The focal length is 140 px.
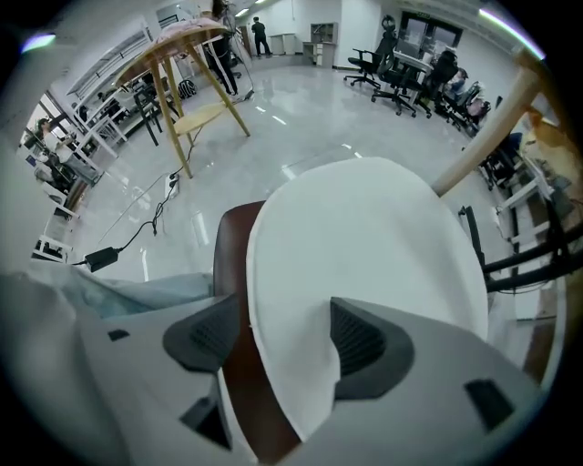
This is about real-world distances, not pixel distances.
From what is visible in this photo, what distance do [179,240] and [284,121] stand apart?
1150mm

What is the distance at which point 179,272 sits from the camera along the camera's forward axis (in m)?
0.592

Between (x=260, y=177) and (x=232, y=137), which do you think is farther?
(x=232, y=137)

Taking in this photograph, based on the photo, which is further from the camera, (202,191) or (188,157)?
(188,157)

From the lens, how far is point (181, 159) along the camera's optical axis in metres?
0.683

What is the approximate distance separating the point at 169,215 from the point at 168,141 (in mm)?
1088

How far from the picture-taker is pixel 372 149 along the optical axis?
0.773 meters

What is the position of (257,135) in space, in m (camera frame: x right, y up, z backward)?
(-0.195, 0.719, -0.896)

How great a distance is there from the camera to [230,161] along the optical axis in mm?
809

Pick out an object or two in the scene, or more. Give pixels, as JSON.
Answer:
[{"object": "brown seat", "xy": [232, 264]}, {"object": "cushion", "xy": [364, 246]}]

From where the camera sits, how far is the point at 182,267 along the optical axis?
1.963 ft

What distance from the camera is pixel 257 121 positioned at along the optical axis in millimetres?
981

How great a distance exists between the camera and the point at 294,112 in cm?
100.6

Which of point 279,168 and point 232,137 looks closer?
point 279,168

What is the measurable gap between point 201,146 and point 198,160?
0.179m

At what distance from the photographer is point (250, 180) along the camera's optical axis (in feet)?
2.399

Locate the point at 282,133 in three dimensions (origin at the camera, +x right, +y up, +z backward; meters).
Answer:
(-0.005, 0.716, -0.880)

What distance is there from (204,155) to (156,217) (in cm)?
56.1
